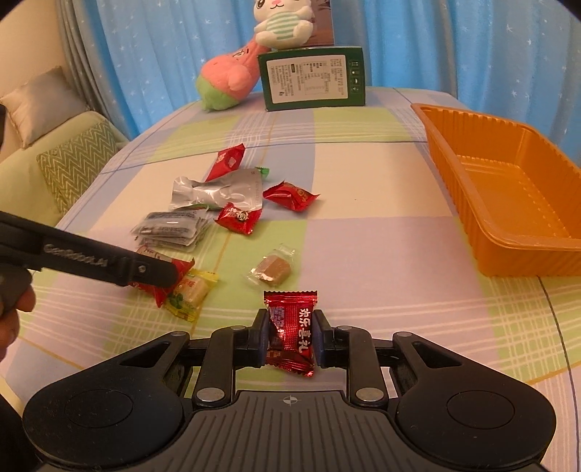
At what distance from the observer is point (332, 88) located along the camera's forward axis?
46.5 cm

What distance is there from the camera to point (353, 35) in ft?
1.852

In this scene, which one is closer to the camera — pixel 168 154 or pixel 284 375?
pixel 284 375

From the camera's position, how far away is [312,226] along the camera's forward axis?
0.820 ft

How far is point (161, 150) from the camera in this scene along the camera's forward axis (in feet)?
1.473

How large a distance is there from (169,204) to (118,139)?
1.264 m

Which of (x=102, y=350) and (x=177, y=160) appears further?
(x=177, y=160)

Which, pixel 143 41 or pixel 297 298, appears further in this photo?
pixel 143 41

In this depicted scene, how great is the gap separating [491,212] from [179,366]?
1.012 feet

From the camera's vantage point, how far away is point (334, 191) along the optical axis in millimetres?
286

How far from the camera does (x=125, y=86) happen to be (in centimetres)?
100.9

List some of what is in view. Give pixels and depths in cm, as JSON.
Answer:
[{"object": "green box", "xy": [312, 82], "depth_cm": 46.1}, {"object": "zigzag cushion", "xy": [69, 167], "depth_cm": 85.5}, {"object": "yellow candy", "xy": [191, 291], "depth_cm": 19.7}, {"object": "dark red candy", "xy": [291, 332], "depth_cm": 13.8}, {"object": "empty orange tray", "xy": [508, 192], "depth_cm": 25.4}]

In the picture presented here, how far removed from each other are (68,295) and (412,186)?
0.404 meters

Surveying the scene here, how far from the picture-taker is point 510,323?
149 millimetres

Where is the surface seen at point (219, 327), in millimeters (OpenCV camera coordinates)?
(-51, 55, 187)

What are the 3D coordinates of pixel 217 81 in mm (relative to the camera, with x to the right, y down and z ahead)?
(-161, -382, 512)

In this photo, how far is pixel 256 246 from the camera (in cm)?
24.1

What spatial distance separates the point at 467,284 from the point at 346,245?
0.107 meters
